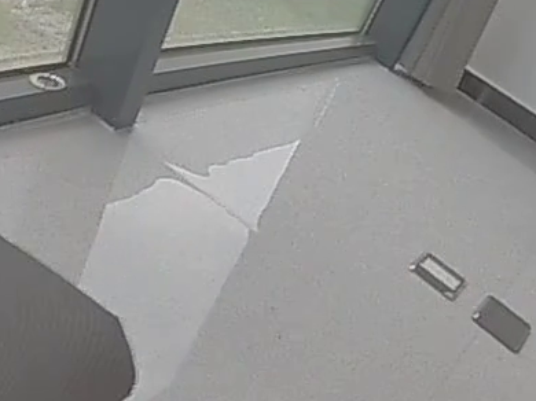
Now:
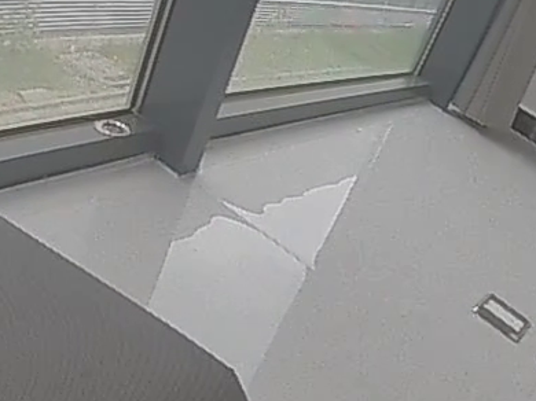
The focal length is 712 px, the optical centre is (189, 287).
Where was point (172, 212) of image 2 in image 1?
[108, 167]
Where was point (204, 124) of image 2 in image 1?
[140, 79]
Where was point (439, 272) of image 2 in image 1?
[377, 231]
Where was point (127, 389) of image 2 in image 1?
[5, 337]
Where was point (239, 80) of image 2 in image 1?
[179, 35]
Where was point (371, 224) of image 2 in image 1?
[311, 182]
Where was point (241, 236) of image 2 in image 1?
[177, 193]
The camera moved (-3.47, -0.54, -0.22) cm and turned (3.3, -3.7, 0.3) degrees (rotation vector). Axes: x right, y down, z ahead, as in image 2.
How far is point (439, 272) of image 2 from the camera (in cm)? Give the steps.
In image 1: (377, 231)
Lens distortion: too large to triangulate
Depth ≈ 149.7 cm
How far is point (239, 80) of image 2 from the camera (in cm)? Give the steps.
In image 1: (179, 35)
Lens distortion: too large to triangulate
Depth ≈ 168.7 cm
